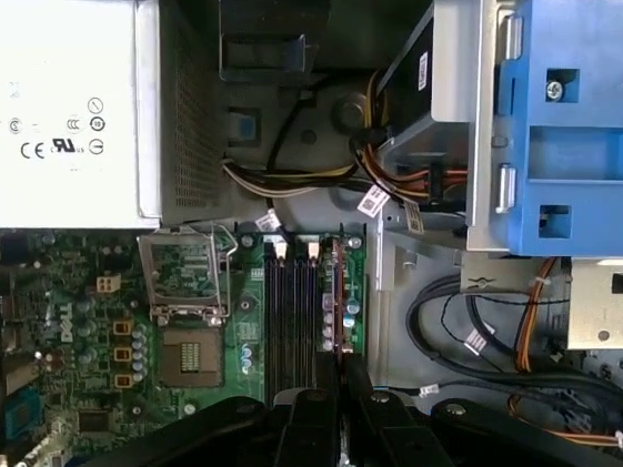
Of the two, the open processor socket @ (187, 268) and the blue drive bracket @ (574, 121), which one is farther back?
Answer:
open processor socket
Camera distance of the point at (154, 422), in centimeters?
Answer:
30.0
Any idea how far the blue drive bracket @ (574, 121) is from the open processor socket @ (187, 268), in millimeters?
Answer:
235
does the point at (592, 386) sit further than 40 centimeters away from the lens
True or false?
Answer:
false
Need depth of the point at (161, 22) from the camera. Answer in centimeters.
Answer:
14.9
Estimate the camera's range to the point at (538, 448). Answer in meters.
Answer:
0.088
